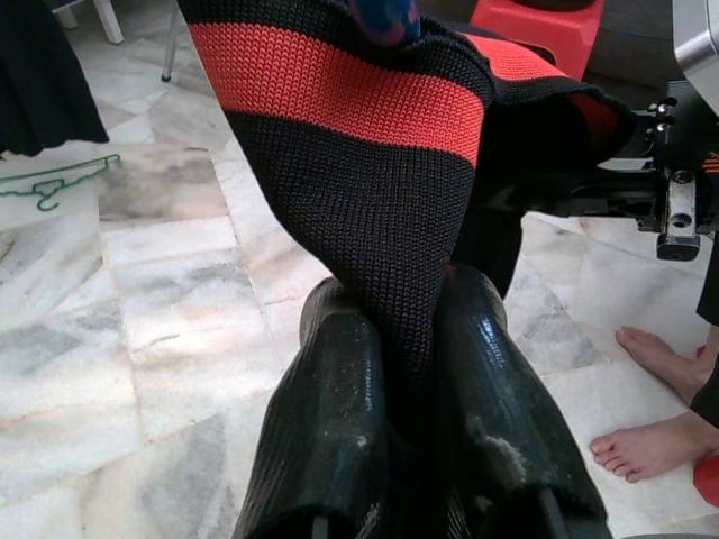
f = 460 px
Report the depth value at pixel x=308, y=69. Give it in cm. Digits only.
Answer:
7.1
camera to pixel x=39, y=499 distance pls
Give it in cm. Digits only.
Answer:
74.5
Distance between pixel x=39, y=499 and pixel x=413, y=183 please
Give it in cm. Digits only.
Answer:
94.9
